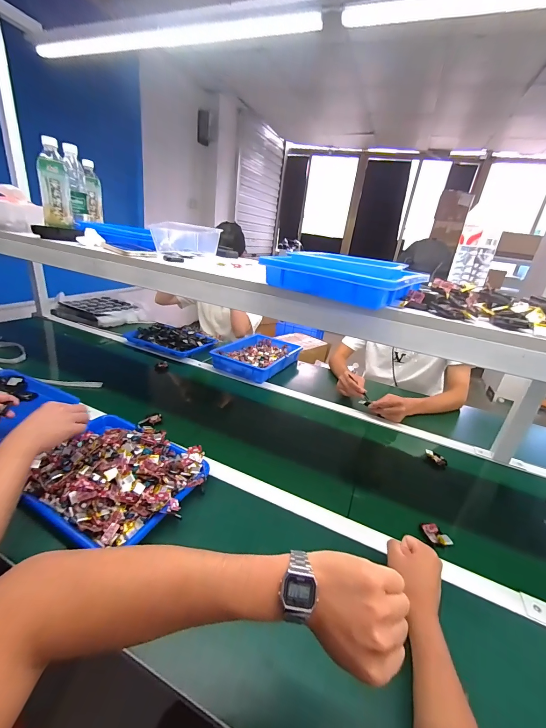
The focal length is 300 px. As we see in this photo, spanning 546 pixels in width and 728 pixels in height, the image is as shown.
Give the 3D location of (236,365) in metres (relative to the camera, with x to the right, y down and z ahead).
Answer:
(-0.131, 0.004, 1.093)

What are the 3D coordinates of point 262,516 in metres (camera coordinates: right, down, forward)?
(-0.021, 0.295, 0.585)

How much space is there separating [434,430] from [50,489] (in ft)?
3.412

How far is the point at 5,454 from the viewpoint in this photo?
46.9 cm

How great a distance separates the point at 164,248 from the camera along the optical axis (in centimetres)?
71.5

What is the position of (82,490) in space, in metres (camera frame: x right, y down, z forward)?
(-0.320, 0.213, 0.508)

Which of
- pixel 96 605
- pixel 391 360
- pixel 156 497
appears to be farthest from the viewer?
pixel 391 360

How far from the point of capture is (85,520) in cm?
49.3

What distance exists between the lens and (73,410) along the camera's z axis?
0.564 meters

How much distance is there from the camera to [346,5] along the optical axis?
28.85 inches

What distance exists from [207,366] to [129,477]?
2.058ft

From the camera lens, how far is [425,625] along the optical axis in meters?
0.386

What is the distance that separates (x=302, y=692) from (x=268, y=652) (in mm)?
56

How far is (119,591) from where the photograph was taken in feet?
0.822

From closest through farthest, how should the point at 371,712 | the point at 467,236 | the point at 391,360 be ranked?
the point at 371,712, the point at 467,236, the point at 391,360

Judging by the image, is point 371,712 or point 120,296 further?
point 120,296

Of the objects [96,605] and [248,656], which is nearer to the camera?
[96,605]

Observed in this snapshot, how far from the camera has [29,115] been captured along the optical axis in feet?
3.931

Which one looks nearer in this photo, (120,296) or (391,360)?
(391,360)

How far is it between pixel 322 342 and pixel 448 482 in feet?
6.491

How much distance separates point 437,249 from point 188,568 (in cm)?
103.0

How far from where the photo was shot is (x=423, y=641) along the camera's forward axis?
1.234 ft

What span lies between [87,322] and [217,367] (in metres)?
0.783
